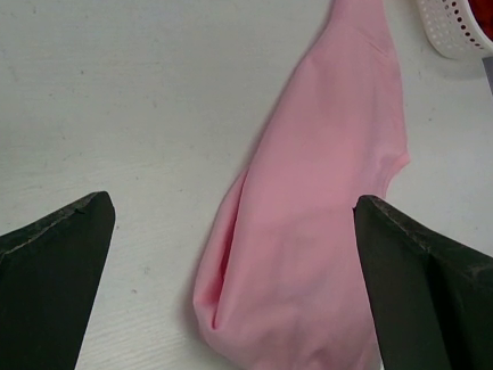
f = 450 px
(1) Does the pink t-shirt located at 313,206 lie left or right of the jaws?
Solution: right
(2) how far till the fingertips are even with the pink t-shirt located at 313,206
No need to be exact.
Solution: 17 centimetres
